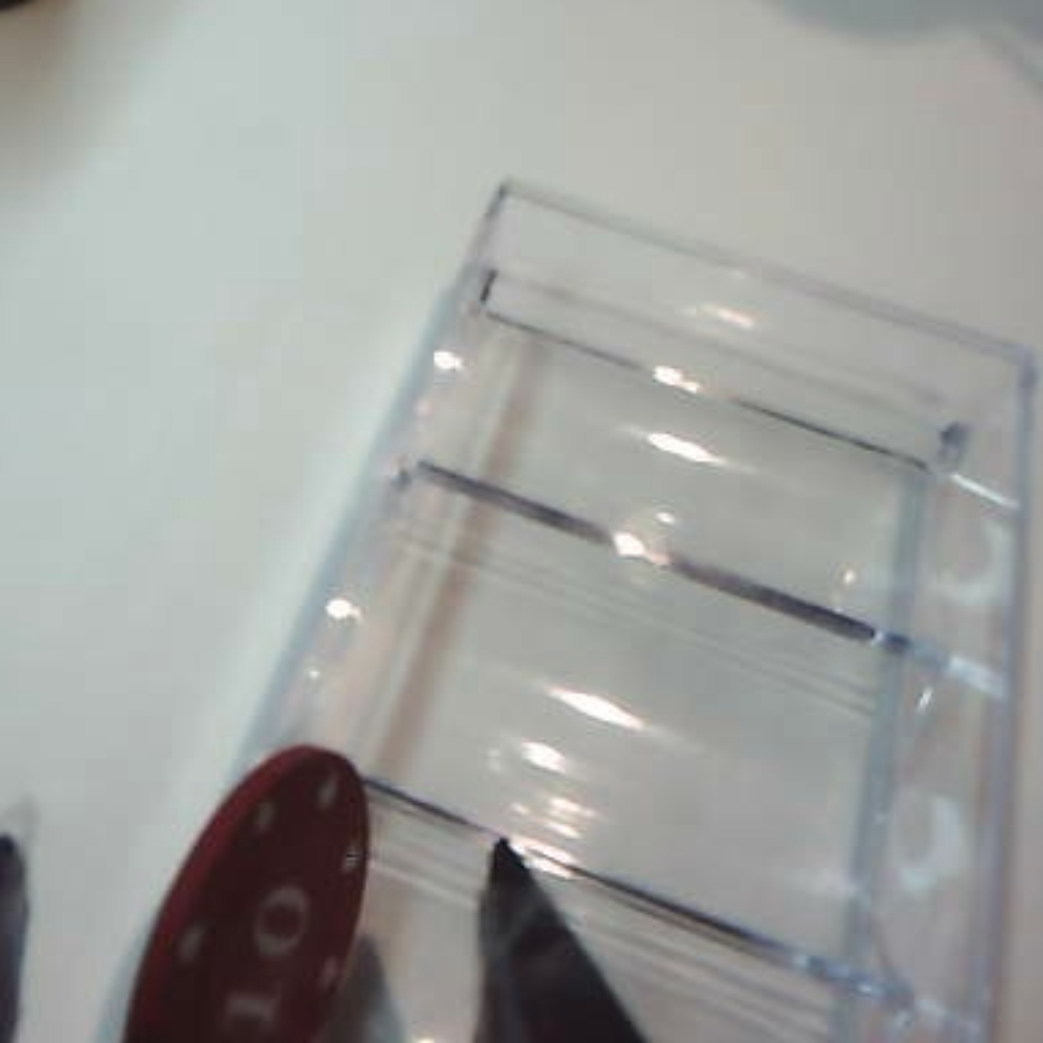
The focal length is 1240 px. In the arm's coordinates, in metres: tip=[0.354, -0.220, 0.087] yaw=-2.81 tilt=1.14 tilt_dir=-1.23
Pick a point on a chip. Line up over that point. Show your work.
Chip: pixel (266, 924)
Spot straight below the gripper: (264, 944)
Gap right in the image ≈ 0.000 m
Gap up in the image ≈ 0.002 m
Image right, in the arm's axes = (cos(yaw), sin(yaw)) = (cos(-2.81), sin(-2.81)) = (-0.946, -0.326)
Image up, in the arm's axes = (-sin(yaw), cos(yaw)) = (0.326, -0.946)
Move = gap right * image right + gap up * image up = 0.000 * (-0.946, -0.326) + 0.002 * (0.326, -0.946) = (0.001, -0.002) m
New position = tip + move = (0.354, -0.220) + (0.001, -0.002) = (0.355, -0.222) m
Length of the move = sqrt(0.001^2 + (-0.002)^2) = 0.002 m
Lined up already (within 0.02 m)? 0.002 < 0.02, so yes
